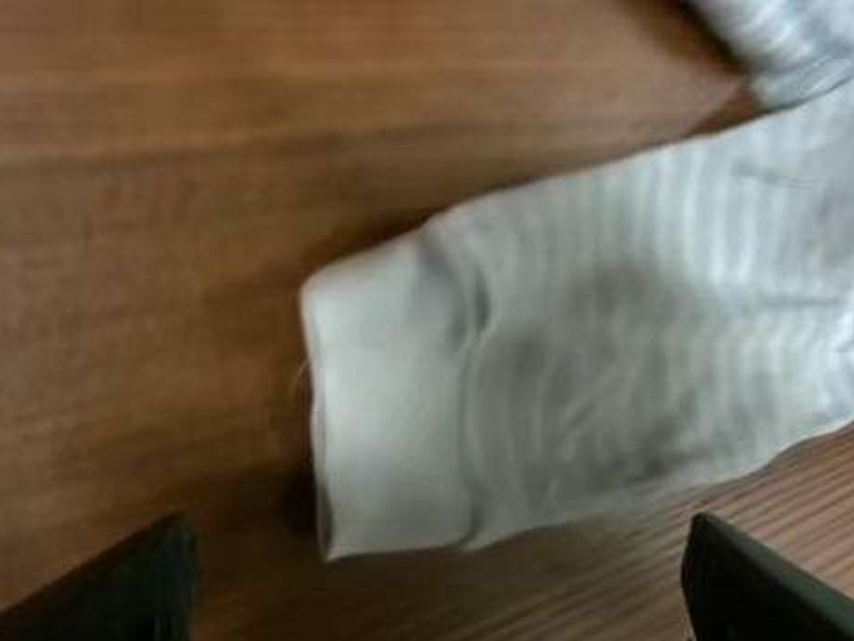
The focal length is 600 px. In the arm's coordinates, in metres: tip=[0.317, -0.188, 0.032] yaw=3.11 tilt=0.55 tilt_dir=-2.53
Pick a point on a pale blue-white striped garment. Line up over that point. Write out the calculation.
Pale blue-white striped garment: pixel (651, 314)
Spot straight below the gripper: (355, 458)
Error right in the picture ≈ 0.088 m
Error up in the picture ≈ 0.030 m
Picture right, in the arm's axes = (cos(yaw), sin(yaw)) = (cos(3.11), sin(3.11)) = (-1.000, 0.032)
Picture up, in the arm's axes = (-sin(yaw), cos(yaw)) = (-0.032, -1.000)
Move = error right × picture right + error up × picture up = 0.088 × (-1.000, 0.032) + 0.030 × (-0.032, -1.000) = (-0.089, -0.027) m
New position = tip + move = (0.317, -0.188) + (-0.089, -0.027) = (0.228, -0.215) m
Length of the move = √((-0.089)² + (-0.027)²) = 0.093 m
Lined up already (within 0.02 m)? 0.093 ≥ 0.02, so no
